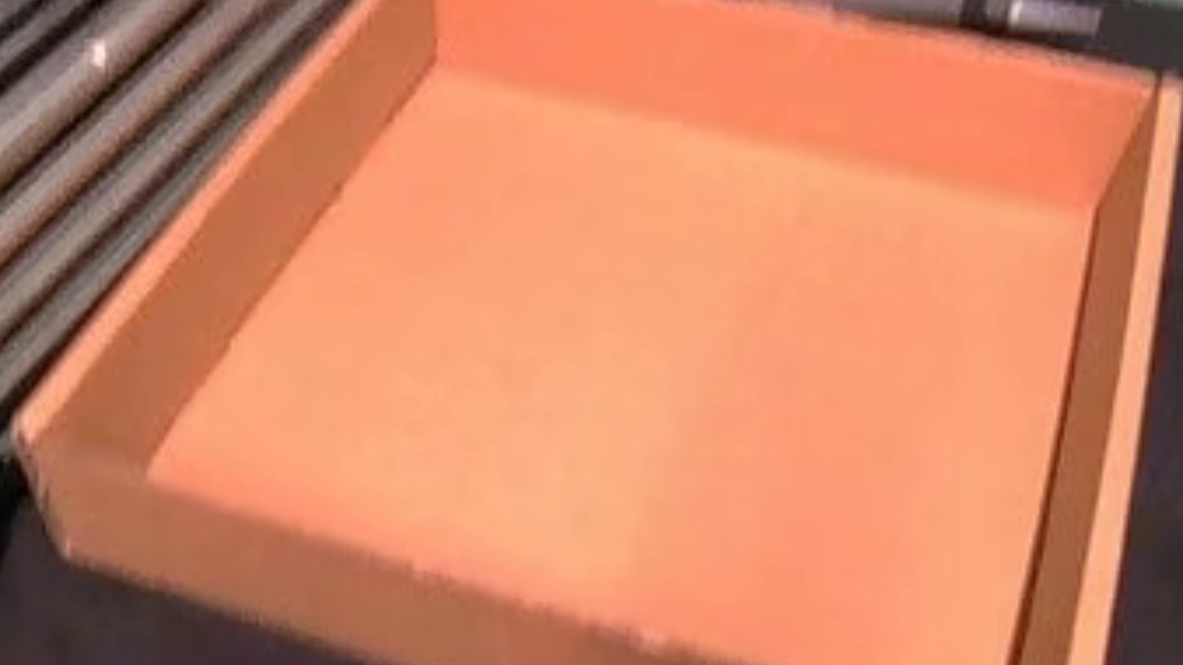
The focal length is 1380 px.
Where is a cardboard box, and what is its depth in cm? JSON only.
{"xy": [642, 358], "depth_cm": 32.9}
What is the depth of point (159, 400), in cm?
30.8
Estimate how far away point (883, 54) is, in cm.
35.2
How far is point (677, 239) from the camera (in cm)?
35.7
